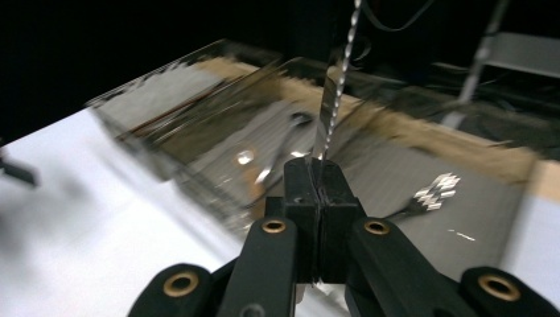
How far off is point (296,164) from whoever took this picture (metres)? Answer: 0.110m
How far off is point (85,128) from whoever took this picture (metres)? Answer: 0.501m
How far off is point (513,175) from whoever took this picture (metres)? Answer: 0.321m
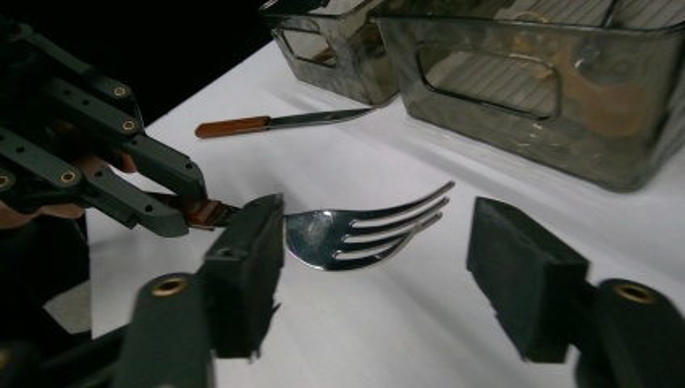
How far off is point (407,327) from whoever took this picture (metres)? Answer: 0.155m
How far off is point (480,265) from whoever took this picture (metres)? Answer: 0.094m
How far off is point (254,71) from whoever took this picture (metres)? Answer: 0.456m
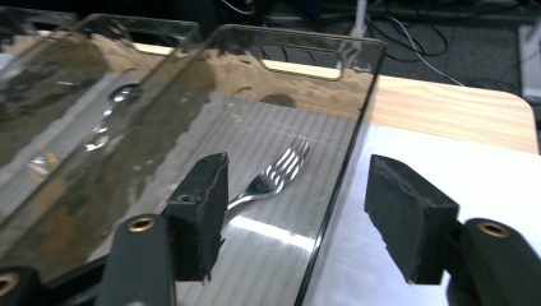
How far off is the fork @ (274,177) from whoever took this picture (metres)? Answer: 0.239m
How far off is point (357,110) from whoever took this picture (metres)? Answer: 0.262m
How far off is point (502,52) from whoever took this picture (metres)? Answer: 1.237m
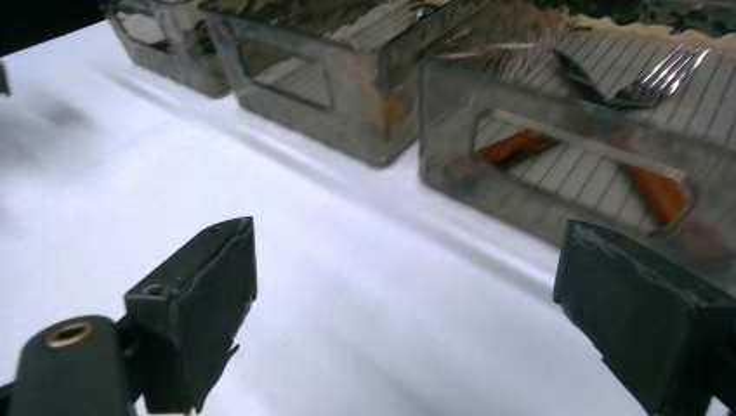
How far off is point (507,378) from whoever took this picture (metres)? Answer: 0.144m
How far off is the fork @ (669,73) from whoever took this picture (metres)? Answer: 0.273m
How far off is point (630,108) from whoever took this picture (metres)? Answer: 0.250m
